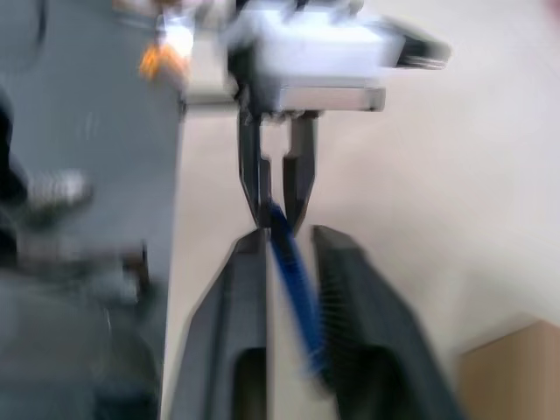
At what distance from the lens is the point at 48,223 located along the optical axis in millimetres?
967

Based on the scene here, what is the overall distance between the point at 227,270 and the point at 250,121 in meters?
0.107

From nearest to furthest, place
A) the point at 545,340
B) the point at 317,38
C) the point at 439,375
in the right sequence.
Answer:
the point at 439,375 < the point at 317,38 < the point at 545,340

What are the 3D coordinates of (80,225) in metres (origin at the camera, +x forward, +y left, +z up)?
(0.969, 0.546, -0.044)

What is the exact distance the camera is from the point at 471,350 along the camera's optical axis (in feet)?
0.621

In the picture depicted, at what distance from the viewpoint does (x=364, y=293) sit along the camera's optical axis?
0.228 ft

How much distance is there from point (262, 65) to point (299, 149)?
0.080 meters

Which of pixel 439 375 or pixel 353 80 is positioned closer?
pixel 439 375

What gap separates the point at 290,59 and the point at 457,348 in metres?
0.182

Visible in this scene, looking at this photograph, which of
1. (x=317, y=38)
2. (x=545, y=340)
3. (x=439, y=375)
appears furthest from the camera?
(x=545, y=340)

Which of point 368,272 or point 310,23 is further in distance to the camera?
point 310,23

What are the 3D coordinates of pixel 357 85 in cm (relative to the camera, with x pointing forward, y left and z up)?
(11.2, -2.7, 4.0)

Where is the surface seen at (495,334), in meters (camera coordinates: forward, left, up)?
(0.198, -0.128, -0.072)

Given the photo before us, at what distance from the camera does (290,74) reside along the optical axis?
107mm

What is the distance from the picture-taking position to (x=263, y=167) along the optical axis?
18.0cm

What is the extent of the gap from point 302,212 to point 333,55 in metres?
0.099

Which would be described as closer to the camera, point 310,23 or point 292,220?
point 310,23

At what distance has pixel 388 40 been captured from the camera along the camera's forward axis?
0.354ft

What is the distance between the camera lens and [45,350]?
0.297 metres

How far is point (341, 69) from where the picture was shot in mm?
108

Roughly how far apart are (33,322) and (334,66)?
0.317m

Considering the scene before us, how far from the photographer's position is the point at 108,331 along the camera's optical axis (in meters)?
0.368
